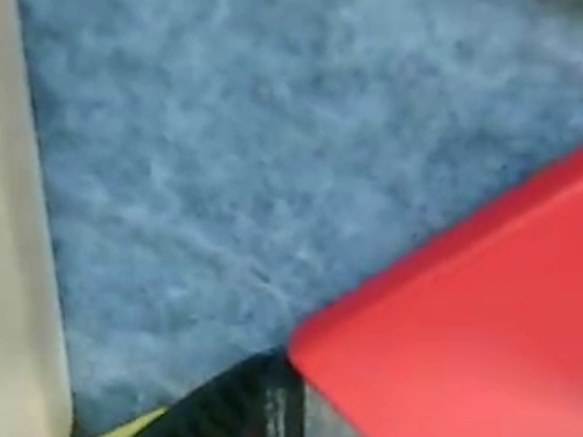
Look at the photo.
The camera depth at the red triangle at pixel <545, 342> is 4.1 inches.
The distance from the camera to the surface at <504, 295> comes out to 4.0 inches.
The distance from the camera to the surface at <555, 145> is 3.9 inches.
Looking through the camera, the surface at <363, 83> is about 3.9 inches away.
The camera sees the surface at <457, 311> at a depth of 4.1 inches.
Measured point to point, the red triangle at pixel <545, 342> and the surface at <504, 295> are 0.4 inches apart.
